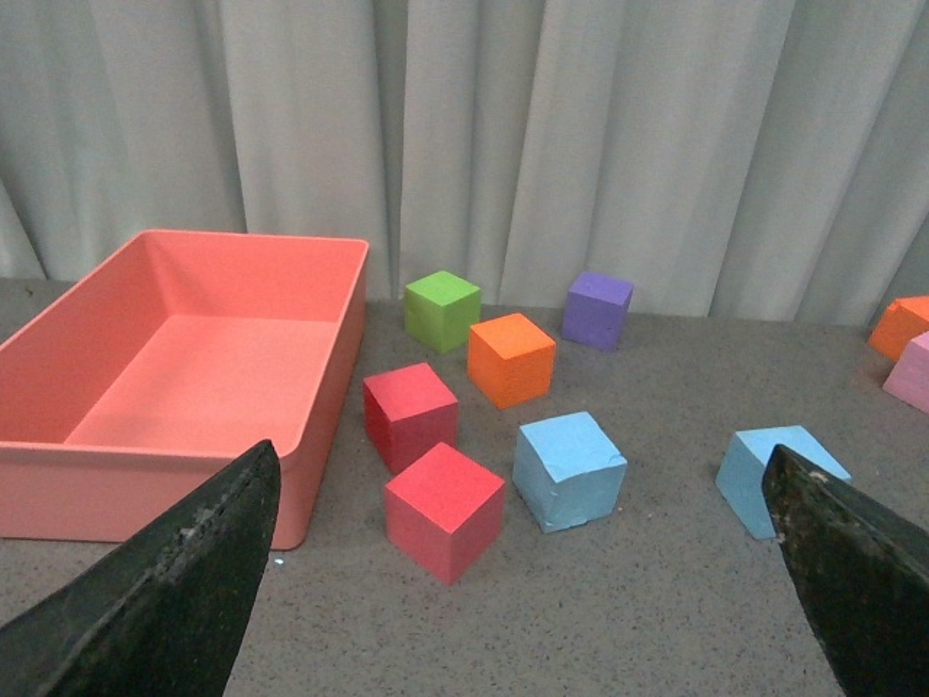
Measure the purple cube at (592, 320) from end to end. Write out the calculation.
Actual size ≈ 8.3 cm
Opposite edges: (586, 345), (605, 275)
Apparent size = sqrt((605 - 586)^2 + (345 - 275)^2) = 73 px
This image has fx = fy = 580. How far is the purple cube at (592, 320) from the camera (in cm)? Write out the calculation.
Distance from the camera = focal length * actual size / apparent size = 580 * 8.3 / 73 = 65.9 cm
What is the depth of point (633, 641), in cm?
36.9
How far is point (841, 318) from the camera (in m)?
0.744
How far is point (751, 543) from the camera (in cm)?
43.8
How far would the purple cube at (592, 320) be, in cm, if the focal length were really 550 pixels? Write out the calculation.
Distance from the camera = focal length * actual size / apparent size = 550 * 8.3 / 73 = 62.5 cm
